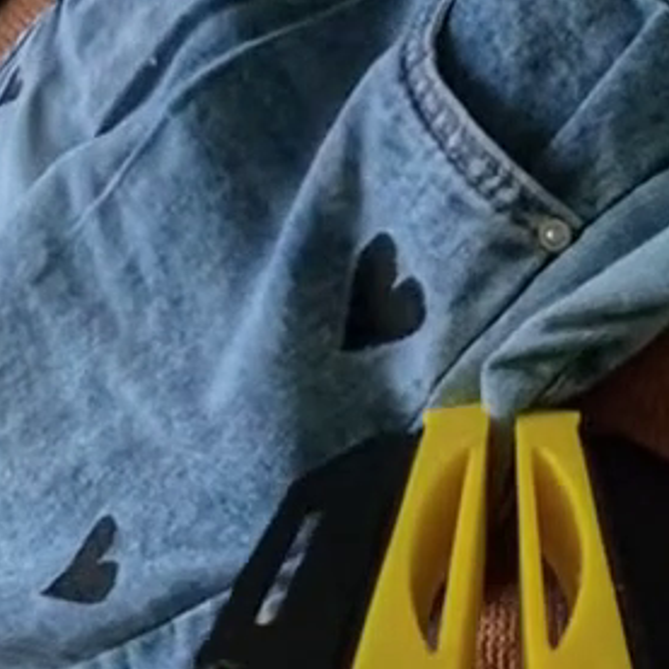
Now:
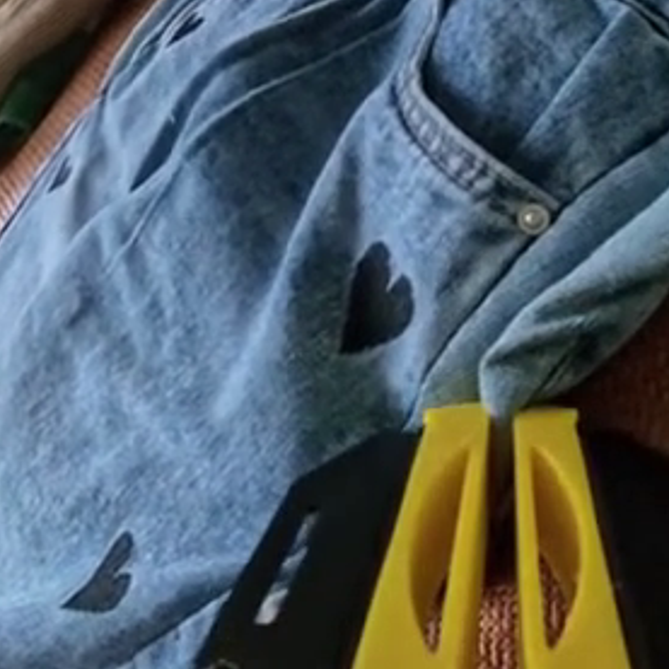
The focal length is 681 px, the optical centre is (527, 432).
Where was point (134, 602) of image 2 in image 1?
[124, 595]
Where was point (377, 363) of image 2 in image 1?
[381, 363]
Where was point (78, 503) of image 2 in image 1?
[54, 480]
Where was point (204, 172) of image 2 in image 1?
[192, 130]
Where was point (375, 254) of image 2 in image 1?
[380, 247]
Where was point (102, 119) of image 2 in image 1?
[57, 30]
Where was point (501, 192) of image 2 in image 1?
[524, 204]
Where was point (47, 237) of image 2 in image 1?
out of view
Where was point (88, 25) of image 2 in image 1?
out of view
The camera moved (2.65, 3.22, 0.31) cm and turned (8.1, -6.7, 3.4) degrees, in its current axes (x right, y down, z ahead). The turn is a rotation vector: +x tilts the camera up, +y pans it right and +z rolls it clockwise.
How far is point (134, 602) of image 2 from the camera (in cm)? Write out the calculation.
Match in image 1: (124, 595)
Lens distortion: too large to triangulate
Depth ≈ 20.5 cm
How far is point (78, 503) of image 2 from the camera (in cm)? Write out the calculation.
Match in image 1: (54, 480)
Lens distortion: too large to triangulate
Depth ≈ 23.4 cm
